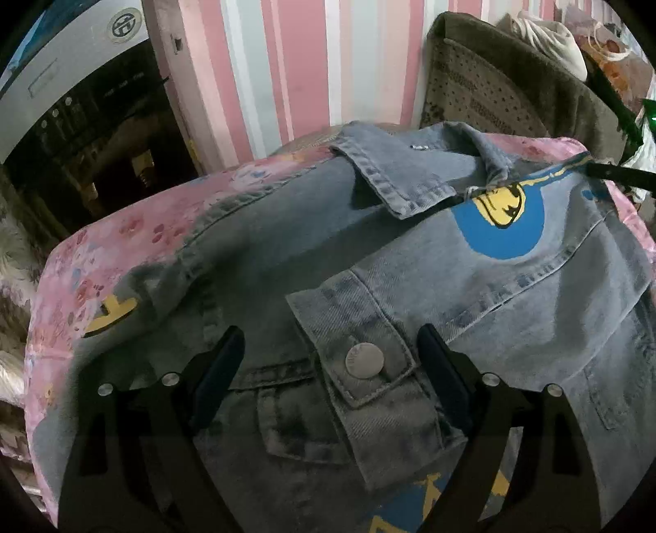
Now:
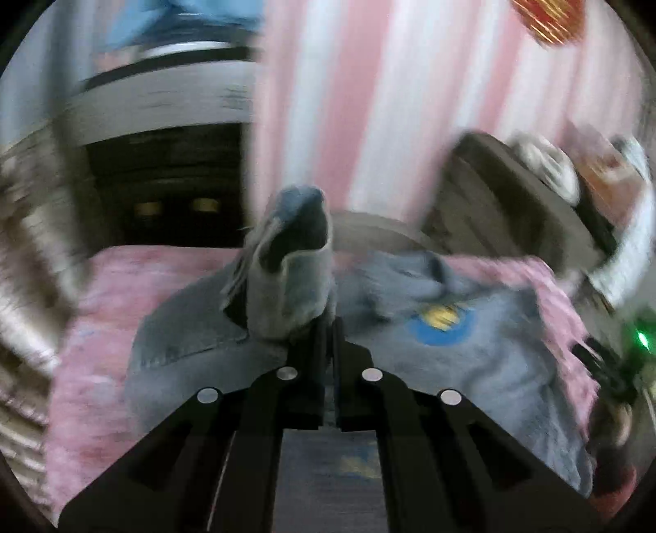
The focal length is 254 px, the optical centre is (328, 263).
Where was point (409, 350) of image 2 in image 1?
[465, 271]
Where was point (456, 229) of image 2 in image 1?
[464, 119]
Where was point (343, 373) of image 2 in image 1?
on the gripper
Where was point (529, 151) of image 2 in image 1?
[525, 25]
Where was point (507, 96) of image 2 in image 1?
out of view
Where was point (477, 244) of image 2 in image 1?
[494, 131]
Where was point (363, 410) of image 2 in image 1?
on the gripper
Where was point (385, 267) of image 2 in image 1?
[381, 138]
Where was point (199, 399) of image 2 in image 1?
on the gripper
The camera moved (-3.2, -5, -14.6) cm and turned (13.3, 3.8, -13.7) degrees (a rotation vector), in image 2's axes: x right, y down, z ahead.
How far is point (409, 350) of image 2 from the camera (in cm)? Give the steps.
Match in image 1: (465, 271)
Lens distortion: too large to triangulate
Depth ≈ 27.4 cm
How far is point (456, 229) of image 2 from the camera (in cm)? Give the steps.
Match in image 1: (464, 119)
Lens distortion: too large to triangulate
Depth ≈ 79.8 cm
